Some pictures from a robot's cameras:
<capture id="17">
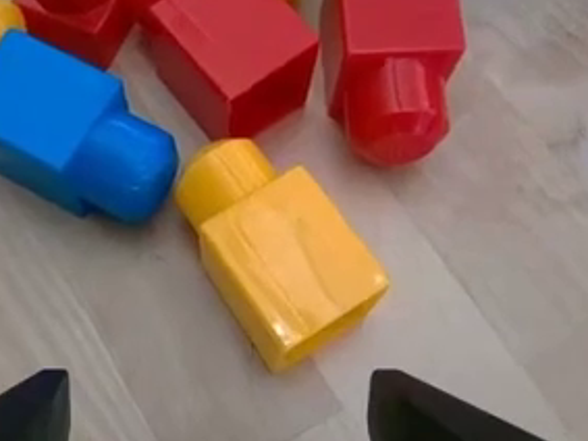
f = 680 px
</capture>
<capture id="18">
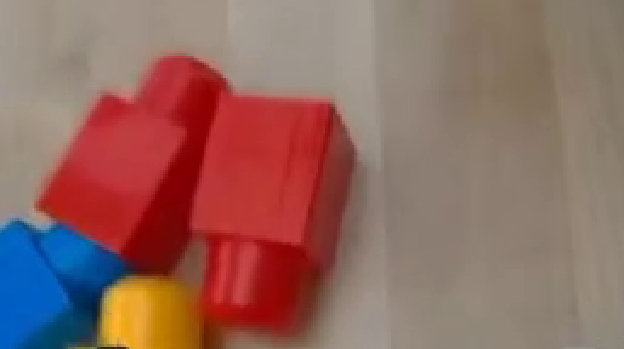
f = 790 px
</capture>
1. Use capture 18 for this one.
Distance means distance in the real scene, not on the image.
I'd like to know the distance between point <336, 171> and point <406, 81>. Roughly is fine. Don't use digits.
four centimetres
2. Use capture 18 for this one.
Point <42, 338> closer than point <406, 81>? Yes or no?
yes
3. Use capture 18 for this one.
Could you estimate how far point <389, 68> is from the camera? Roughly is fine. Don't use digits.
twenty-three centimetres
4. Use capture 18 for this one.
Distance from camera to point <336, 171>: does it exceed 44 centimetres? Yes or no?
no
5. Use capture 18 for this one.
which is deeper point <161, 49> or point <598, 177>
point <161, 49>
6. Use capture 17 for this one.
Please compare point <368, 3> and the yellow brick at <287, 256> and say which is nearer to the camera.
the yellow brick at <287, 256>
